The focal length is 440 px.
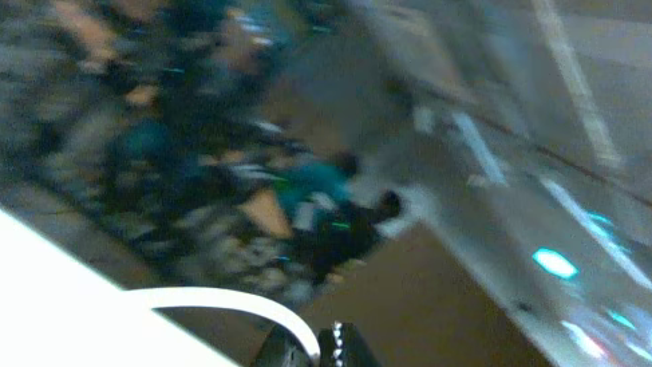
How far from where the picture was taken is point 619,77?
86.90 inches

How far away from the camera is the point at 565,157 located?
9.836 feet

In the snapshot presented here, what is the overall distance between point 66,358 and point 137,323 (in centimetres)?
8.3

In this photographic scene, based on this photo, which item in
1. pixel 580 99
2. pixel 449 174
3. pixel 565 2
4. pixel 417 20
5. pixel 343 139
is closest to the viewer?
pixel 565 2

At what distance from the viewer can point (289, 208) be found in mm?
2831

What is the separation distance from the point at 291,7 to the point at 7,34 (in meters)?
1.729

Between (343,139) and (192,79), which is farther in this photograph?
(343,139)

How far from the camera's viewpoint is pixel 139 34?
7.865 feet

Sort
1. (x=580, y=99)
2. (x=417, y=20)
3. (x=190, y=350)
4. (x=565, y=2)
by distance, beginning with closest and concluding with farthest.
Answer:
1. (x=190, y=350)
2. (x=565, y=2)
3. (x=580, y=99)
4. (x=417, y=20)

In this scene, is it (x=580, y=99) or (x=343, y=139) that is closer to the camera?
(x=580, y=99)

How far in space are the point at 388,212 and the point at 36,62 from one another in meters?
2.252

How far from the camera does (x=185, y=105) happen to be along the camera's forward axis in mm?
2517

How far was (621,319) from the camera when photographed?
3537 mm

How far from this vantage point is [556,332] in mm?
4302

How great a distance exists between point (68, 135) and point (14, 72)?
366mm

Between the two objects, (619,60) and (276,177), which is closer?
(619,60)

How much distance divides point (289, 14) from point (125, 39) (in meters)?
1.179

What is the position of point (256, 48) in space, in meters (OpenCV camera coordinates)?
(-0.475, -0.913, 2.963)

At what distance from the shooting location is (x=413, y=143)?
3.720m

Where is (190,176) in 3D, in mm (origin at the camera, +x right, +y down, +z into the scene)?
(-785, -42, 2507)

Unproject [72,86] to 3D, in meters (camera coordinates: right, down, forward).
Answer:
(-1.284, -0.492, 2.175)

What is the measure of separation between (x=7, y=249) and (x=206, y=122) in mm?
2217

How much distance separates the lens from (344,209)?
2.957 meters
